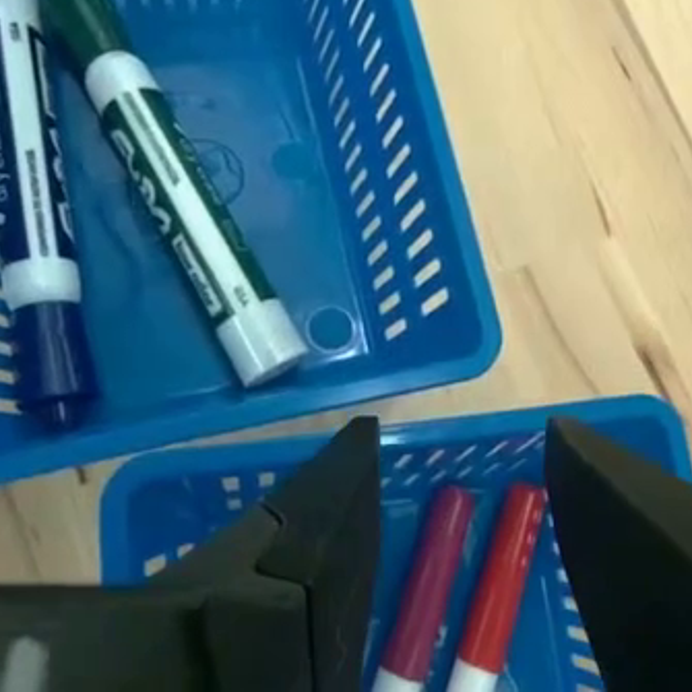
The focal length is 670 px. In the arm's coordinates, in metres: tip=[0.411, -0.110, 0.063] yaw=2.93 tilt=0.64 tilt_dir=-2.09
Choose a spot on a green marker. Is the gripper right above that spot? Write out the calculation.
Green marker: pixel (168, 195)
Where the gripper would land: (436, 447)
Error right in the image: about -0.057 m
Error up in the image: about 0.062 m
Image right, in the arm's axes = (cos(yaw), sin(yaw)) = (cos(2.93), sin(2.93)) = (-0.978, 0.210)
Image up, in the arm's axes = (-sin(yaw), cos(yaw)) = (-0.210, -0.978)
Move = error right * image right + error up * image up = -0.057 * (-0.978, 0.210) + 0.062 * (-0.210, -0.978) = (0.043, -0.073) m
Target = tip + move = (0.411, -0.110) + (0.043, -0.073) = (0.454, -0.183) m
Length of the move = sqrt(0.043^2 + (-0.073)^2) = 0.085 m
Lined up (within 0.02 m)? 0.085 >= 0.02, so no
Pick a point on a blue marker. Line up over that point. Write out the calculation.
Blue marker: pixel (15, 195)
Where the gripper would land: (436, 447)
Error right in the image: about -0.091 m
Error up in the image: about 0.058 m
Image right, in the arm's axes = (cos(yaw), sin(yaw)) = (cos(2.93), sin(2.93)) = (-0.978, 0.210)
Image up, in the arm's axes = (-sin(yaw), cos(yaw)) = (-0.210, -0.978)
Move = error right * image right + error up * image up = -0.091 * (-0.978, 0.210) + 0.058 * (-0.210, -0.978) = (0.077, -0.076) m
Target = tip + move = (0.411, -0.110) + (0.077, -0.076) = (0.488, -0.186) m
Length of the move = sqrt(0.077^2 + (-0.076)^2) = 0.108 m
Already lined up (within 0.02 m)? 0.108 >= 0.02, so no
